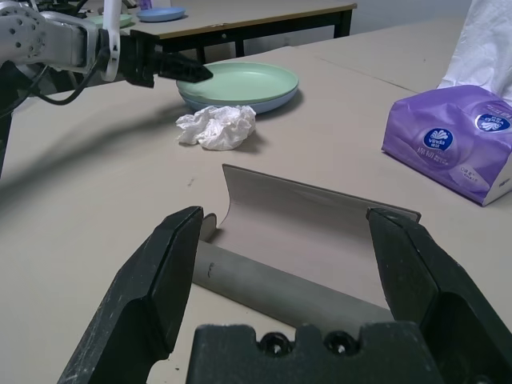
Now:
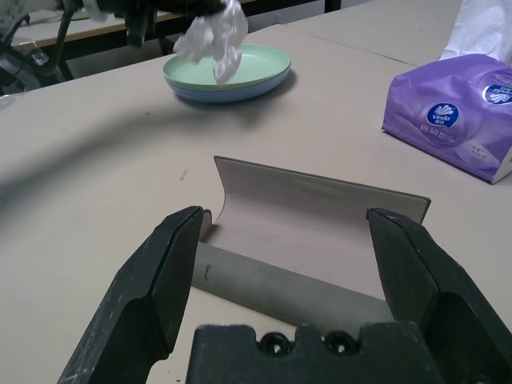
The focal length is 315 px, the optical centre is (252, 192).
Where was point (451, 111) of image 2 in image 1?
[446, 136]
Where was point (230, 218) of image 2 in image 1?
[235, 223]
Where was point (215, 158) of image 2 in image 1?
[223, 165]
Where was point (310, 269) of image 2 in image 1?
[307, 274]
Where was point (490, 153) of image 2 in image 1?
[481, 176]
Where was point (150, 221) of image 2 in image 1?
[158, 222]
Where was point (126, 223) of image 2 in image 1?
[134, 222]
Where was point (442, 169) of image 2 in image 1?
[437, 190]
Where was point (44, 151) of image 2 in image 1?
[59, 151]
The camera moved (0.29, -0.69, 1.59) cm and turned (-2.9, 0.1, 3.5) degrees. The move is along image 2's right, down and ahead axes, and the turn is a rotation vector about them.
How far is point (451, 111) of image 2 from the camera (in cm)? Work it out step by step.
Same point in image 1: (446, 136)
Lens distortion: small
Corrected for the turn = (446, 136) rotated by (2.9, -0.1, -3.5) degrees = (443, 108)
Disparity in x = 443 - 451 = -8 px, too small to triangulate
Depth by eye: about 27.0 cm
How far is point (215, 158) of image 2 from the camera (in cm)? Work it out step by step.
Same point in image 1: (223, 165)
Lens distortion: small
Corrected for the turn = (223, 165) rotated by (2.9, -0.1, -3.5) degrees = (220, 151)
Disparity in y = 151 - 158 = -7 px, too small to triangulate
Depth by eye: about 24.2 cm
